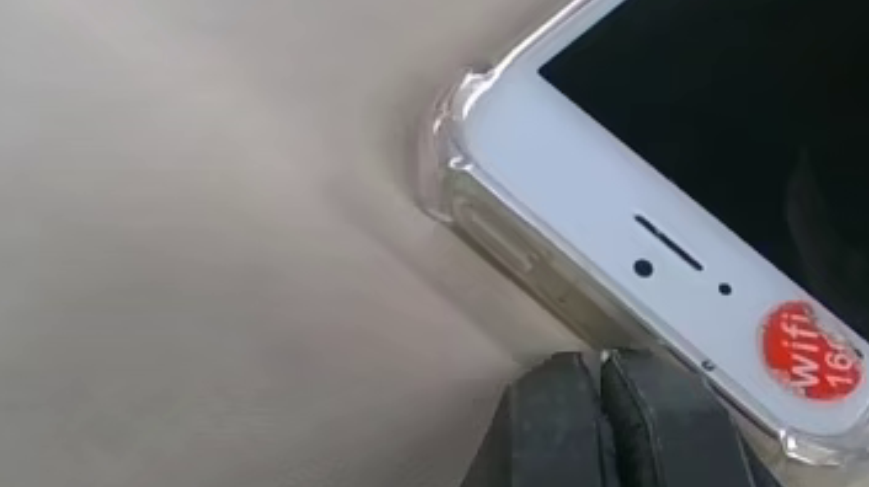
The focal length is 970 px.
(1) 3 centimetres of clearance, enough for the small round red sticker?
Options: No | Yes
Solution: Yes
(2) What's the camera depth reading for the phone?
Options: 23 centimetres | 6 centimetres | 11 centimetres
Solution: 11 centimetres
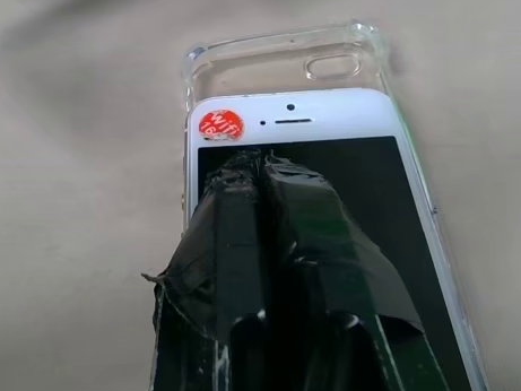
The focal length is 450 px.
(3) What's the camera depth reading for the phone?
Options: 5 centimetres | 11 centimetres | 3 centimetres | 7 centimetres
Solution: 11 centimetres
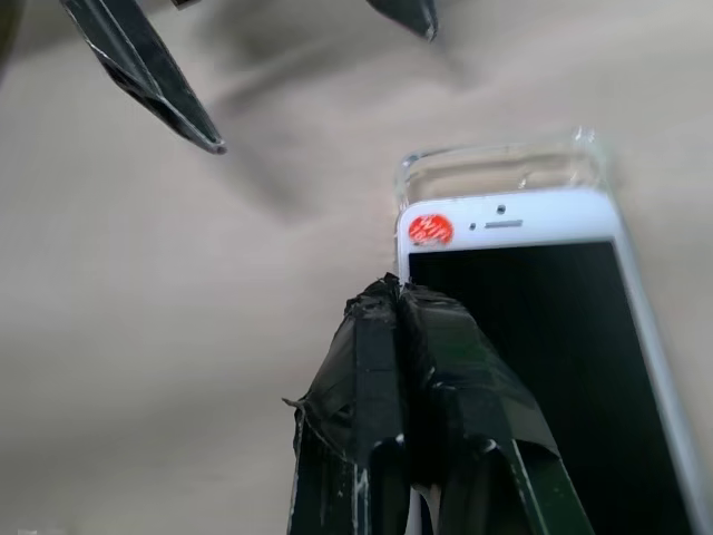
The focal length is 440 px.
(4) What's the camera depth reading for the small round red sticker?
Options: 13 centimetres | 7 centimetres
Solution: 13 centimetres
